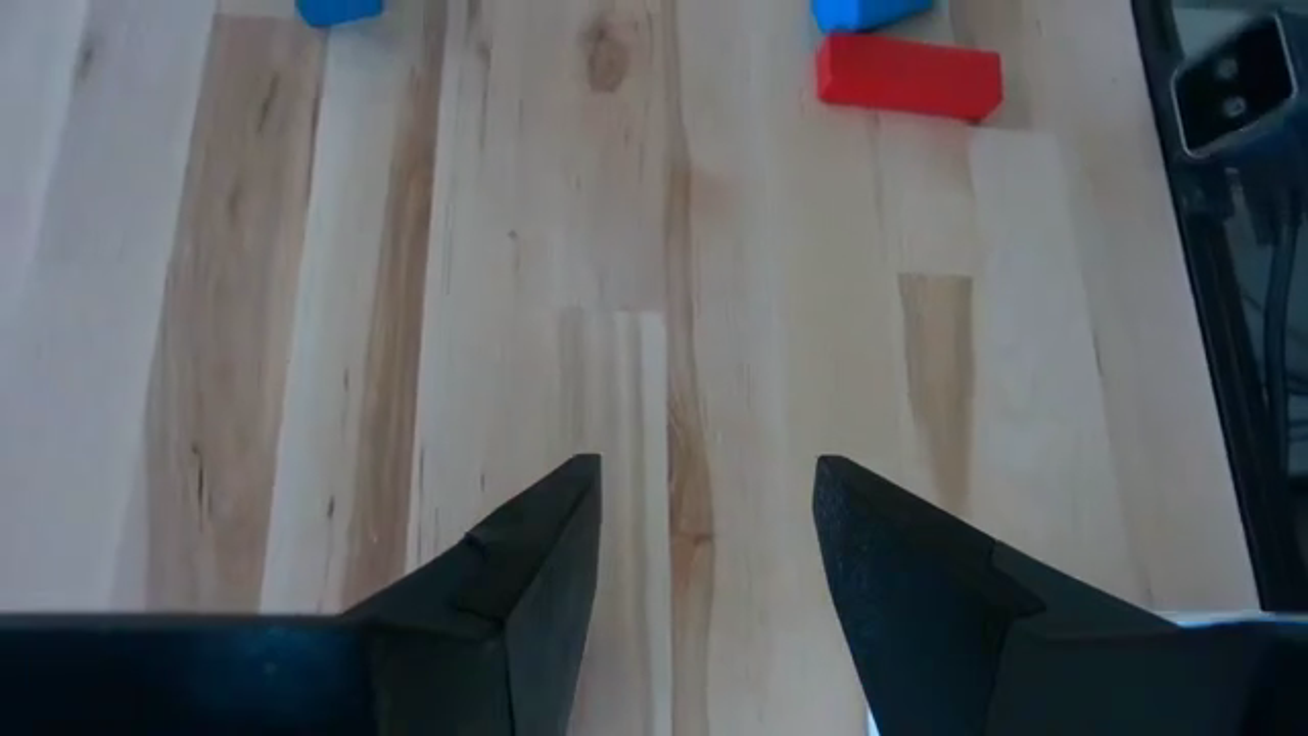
Tell me if the red block at (883, 72) would slide into a 4 centimetres opening without touching the sides. Answer: yes
How long does the red block at (883, 72) measure from end to end? A rough figure will do. Answer: About 8 centimetres, I think.
